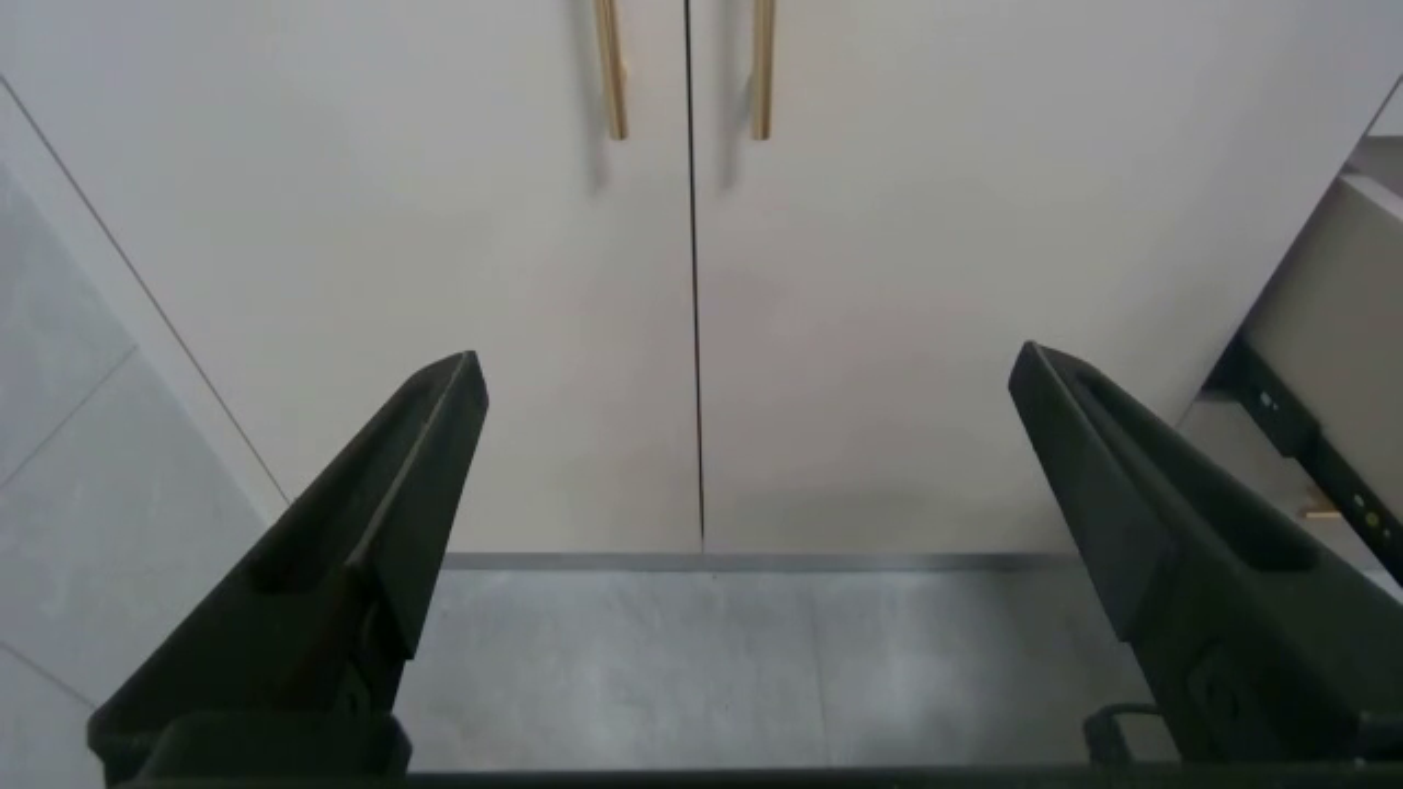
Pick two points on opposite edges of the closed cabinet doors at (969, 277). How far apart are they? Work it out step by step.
Real span: about 35.6 cm
Opposite edges: (700, 277), (1268, 277)
Span in pixels = 1268 - 700 = 568 px
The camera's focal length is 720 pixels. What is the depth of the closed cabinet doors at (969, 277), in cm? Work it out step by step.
Depth = focal length * real span / span in pixels = 720 * 35.6 / 568 = 45.1 cm
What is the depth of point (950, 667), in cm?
67.2
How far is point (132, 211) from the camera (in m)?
0.402
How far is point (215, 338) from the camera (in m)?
0.463
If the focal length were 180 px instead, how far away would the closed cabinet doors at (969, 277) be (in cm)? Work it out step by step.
Depth = focal length * real span / span in pixels = 180 * 35.6 / 568 = 11.3 cm
